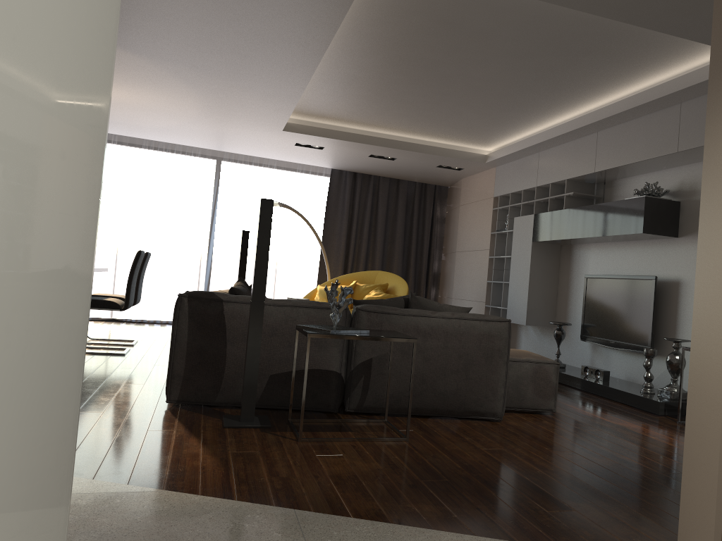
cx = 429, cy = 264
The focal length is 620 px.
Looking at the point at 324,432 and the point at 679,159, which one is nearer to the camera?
the point at 324,432

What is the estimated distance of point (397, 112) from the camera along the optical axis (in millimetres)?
6673

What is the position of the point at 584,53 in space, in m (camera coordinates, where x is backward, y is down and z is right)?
(-4.65, -1.58, 1.17)

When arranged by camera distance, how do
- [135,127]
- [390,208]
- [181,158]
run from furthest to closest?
[390,208] > [181,158] > [135,127]

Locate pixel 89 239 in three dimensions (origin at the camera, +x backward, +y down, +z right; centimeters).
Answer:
(-104, -4, -57)

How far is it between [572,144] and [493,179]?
6.21 feet

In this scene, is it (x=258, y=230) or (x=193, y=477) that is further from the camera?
(x=258, y=230)

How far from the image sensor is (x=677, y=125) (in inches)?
198

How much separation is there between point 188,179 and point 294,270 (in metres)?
2.02

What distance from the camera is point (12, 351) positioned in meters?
0.80

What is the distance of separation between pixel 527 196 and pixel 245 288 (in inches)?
157

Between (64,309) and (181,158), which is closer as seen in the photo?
(64,309)

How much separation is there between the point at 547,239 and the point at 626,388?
200cm

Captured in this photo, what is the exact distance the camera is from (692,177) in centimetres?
534

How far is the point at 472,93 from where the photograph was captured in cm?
581

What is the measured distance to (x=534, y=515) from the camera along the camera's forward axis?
2.41 metres

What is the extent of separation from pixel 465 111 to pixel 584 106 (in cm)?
122

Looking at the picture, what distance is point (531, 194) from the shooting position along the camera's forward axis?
24.6ft

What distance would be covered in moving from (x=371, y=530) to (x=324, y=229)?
759 cm

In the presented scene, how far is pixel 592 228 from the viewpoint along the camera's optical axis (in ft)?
19.7

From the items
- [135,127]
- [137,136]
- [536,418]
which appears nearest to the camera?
[536,418]

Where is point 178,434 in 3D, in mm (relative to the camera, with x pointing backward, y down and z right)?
(-3146, 863, -1275)

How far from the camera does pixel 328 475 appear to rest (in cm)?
269
